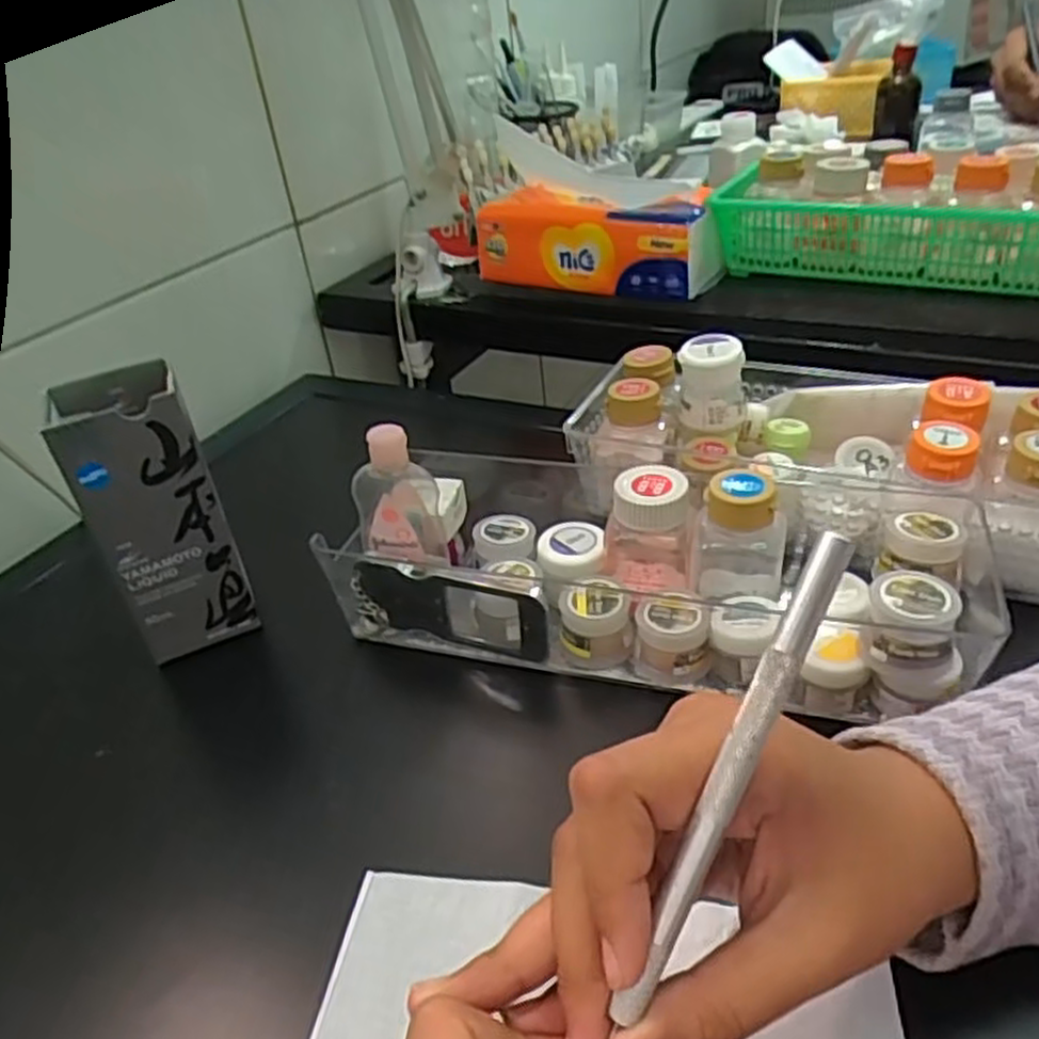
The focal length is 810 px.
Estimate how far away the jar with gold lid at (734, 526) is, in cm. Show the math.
Edge pixels: (746, 467), (733, 598)
Physical size ≈ 5.9 cm
Apparent size = √((746 − 733)² + (598 − 467)²) = 132 px
Distance from the camera = focal length × physical size ÷ apparent size = 810 × 5.9 ÷ 132 = 36.2 cm
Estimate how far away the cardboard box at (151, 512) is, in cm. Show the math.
Edge pixels: (99, 373), (203, 649)
Physical size ≈ 14.7 cm
Apparent size = √((203 − 99)² + (649 − 373)²) = 295 px
Distance from the camera = focal length × physical size ÷ apparent size = 810 × 14.7 ÷ 295 = 40.4 cm
